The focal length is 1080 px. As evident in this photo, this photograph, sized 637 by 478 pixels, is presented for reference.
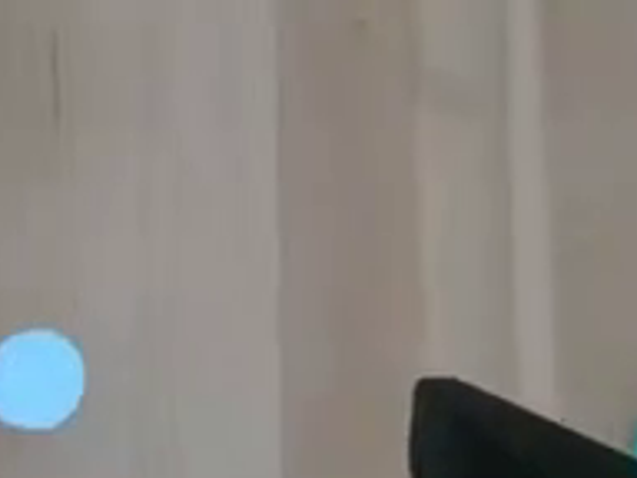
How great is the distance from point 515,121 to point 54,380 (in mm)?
195

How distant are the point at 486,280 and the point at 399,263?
3.0cm

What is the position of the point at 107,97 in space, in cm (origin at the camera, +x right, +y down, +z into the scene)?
(-7.1, -4.8, 35.5)

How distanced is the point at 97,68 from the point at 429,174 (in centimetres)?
11.9

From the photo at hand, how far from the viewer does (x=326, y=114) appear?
0.376 m

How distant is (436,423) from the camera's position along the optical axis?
105mm

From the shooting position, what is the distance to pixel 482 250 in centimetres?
38.6

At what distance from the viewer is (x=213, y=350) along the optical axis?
35.5 cm

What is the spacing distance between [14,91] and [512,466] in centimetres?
28.9

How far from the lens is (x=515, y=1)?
401mm

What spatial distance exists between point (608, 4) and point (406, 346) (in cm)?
14.4

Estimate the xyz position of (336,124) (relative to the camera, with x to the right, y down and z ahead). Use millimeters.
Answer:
(4, -39, 376)

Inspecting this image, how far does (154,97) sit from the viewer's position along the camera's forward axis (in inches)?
14.15

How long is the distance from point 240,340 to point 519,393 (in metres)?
0.097

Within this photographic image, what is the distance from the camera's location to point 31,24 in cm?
35.0

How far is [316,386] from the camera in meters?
0.363

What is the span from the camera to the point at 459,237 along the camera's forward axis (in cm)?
38.4

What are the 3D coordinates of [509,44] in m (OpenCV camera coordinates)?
(0.064, -0.068, 0.398)
